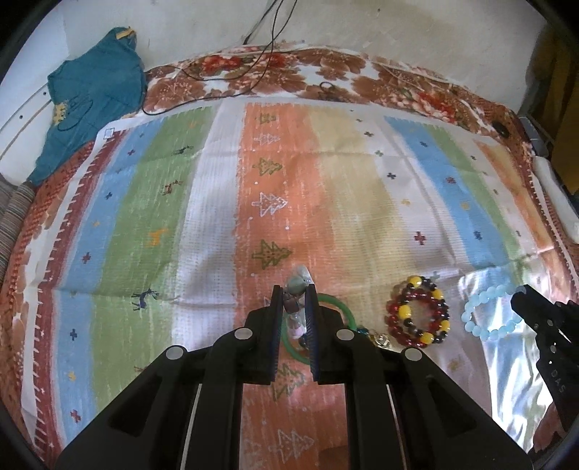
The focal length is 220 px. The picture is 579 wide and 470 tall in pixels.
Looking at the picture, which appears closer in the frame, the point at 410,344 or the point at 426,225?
the point at 410,344

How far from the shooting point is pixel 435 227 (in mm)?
274

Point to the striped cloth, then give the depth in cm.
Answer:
(217, 202), 27.1 cm

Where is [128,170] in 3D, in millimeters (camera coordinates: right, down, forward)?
(-293, -120, 302)

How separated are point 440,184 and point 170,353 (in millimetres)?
430

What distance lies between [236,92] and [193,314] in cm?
50.8

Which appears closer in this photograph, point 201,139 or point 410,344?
point 410,344

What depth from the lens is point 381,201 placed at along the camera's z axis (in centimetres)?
29.1

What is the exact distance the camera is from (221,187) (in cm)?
28.5

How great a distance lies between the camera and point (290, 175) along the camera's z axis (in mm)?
304

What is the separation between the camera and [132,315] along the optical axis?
18.6 cm

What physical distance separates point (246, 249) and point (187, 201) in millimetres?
111

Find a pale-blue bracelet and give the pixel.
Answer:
[481, 318]

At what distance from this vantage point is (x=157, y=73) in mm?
477

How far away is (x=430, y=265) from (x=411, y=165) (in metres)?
0.199

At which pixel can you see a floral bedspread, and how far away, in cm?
(325, 68), 51.9 cm

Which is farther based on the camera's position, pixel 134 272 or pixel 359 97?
pixel 359 97

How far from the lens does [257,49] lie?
21.05 inches

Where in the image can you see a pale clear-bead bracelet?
(296, 285)

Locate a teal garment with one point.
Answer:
(94, 94)

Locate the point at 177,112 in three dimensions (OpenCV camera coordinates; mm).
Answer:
(-261, -284, 394)

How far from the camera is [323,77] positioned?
503mm
